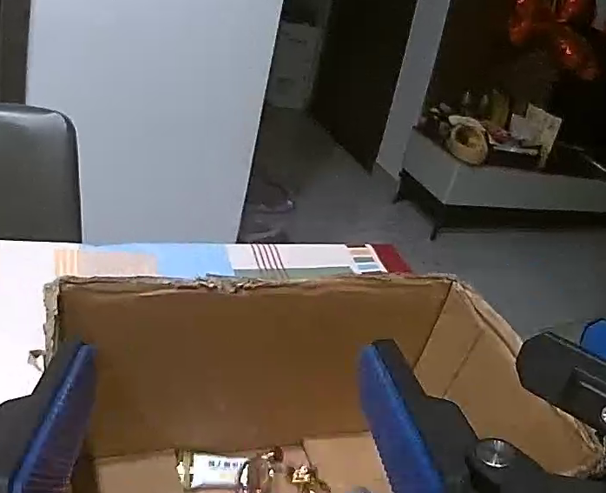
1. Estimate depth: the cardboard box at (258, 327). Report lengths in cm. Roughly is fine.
28 cm
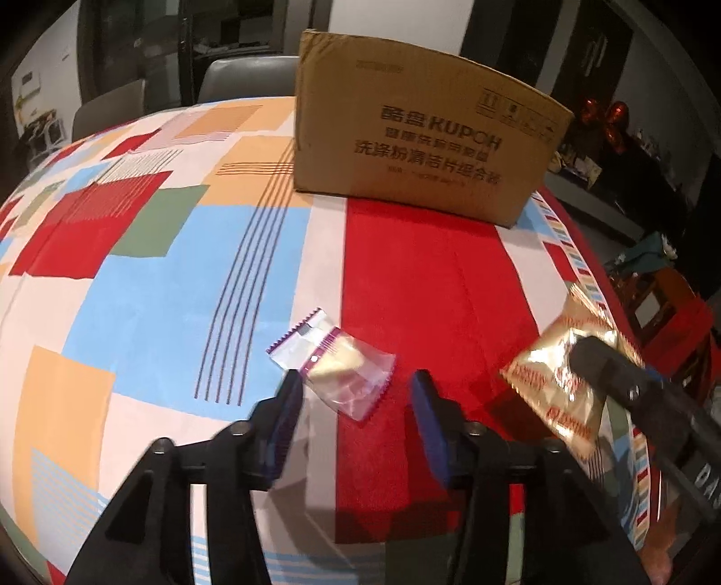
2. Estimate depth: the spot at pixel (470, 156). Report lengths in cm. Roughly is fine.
20 cm
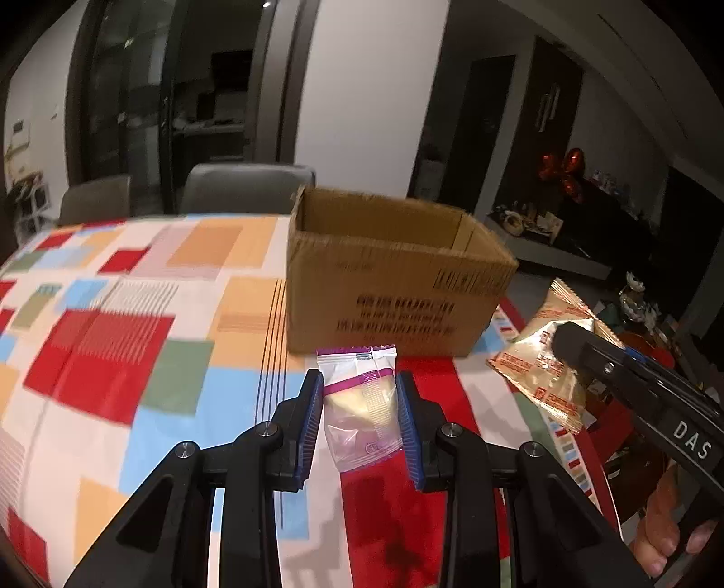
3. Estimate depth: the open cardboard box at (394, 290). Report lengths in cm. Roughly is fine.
26 cm
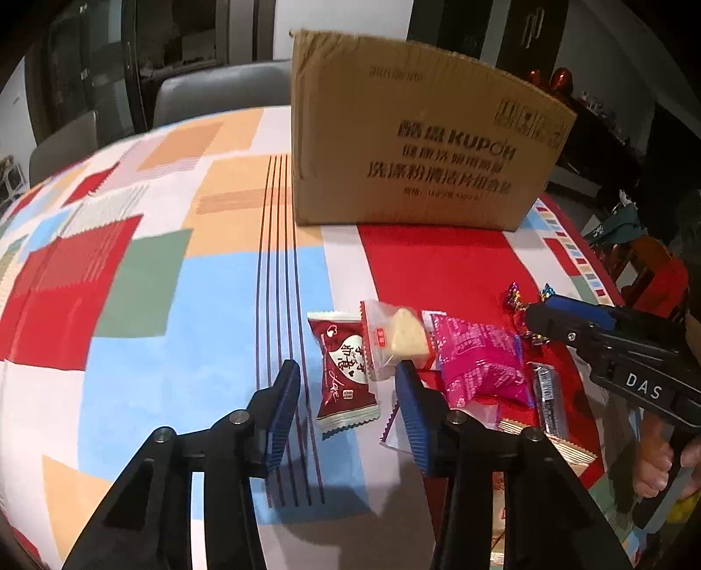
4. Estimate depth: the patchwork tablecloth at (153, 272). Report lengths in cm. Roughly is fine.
17 cm
